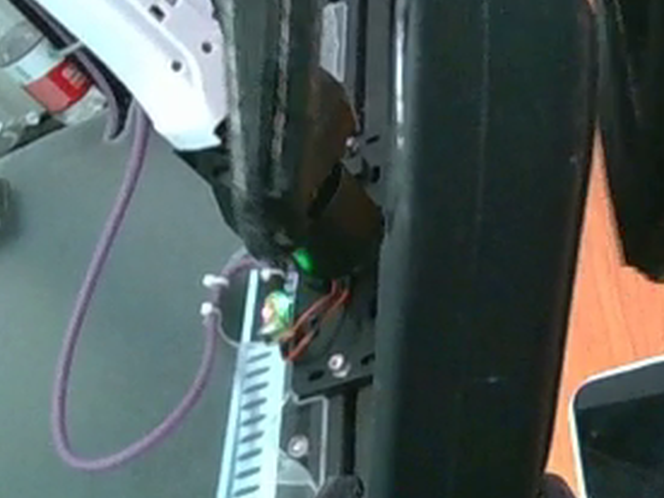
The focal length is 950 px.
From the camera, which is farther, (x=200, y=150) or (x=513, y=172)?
(x=200, y=150)

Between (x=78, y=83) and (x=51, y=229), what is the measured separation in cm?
15.1

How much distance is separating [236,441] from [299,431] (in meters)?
0.045

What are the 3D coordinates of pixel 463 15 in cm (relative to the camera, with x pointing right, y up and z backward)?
(0.9, 1.6, -6.2)

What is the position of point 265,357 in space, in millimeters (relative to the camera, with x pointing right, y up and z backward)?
(-40, -67, -598)

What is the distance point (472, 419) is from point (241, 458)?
50.7 cm

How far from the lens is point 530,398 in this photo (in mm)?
68

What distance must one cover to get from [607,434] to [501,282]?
1.306 feet

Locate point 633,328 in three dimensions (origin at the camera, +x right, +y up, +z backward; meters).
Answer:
(0.153, -0.040, -0.468)

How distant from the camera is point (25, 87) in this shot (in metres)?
0.897

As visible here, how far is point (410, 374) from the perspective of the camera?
0.068m

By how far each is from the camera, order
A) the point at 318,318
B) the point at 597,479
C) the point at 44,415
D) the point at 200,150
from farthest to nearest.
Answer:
the point at 44,415
the point at 318,318
the point at 200,150
the point at 597,479

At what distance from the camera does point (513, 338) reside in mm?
66

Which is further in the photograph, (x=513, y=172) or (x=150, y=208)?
(x=150, y=208)

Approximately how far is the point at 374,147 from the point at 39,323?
11.87 inches

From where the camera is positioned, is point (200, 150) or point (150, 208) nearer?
point (200, 150)

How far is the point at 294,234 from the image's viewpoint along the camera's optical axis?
10.0 cm

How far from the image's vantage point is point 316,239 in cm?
55.4

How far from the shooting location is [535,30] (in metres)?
0.062

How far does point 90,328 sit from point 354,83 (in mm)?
268

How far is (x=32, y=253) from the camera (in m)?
0.826

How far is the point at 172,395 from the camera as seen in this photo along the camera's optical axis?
2.051ft

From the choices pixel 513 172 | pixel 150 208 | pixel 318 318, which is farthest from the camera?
pixel 150 208
